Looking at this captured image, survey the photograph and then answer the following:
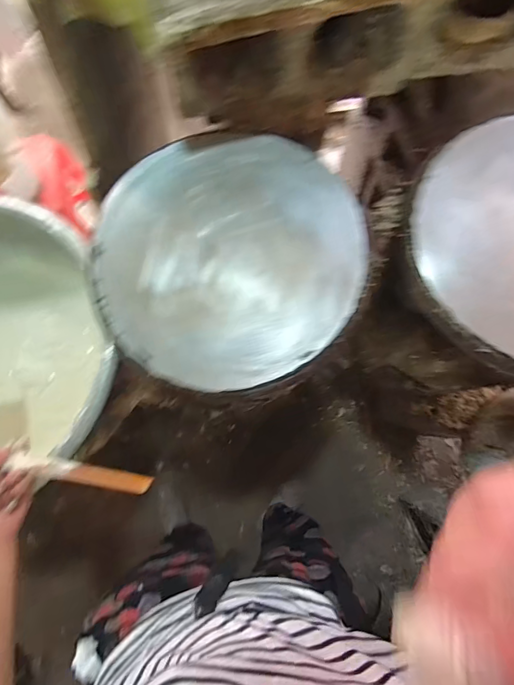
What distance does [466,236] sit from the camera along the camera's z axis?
0.504m

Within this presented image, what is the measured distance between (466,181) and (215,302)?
0.384 m

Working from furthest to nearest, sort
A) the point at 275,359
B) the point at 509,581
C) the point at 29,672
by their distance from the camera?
the point at 29,672, the point at 275,359, the point at 509,581

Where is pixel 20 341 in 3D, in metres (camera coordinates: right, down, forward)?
(-0.510, -0.002, 0.802)

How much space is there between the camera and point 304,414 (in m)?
1.318

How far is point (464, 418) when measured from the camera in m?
0.919

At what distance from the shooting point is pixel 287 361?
47.9 centimetres

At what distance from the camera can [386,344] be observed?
76.0 centimetres

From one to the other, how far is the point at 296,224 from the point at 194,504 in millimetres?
1039

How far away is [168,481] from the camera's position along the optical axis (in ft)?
4.047

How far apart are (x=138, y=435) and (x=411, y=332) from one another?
1.008 meters

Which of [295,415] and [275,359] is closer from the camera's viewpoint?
[275,359]

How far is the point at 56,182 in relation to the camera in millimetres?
1058

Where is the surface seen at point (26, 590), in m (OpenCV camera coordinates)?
(-0.661, 0.713, 1.069)

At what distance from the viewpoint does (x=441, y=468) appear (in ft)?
4.052

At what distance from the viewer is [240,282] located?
0.496m

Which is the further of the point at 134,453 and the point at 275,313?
the point at 134,453

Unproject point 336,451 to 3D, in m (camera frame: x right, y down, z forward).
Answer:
(0.278, 0.381, 1.300)

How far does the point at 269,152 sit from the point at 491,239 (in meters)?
0.322

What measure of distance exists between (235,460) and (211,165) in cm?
101.5

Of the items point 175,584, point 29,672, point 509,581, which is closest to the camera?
point 509,581

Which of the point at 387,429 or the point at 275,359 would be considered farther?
the point at 387,429

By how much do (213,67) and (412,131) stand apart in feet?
1.683
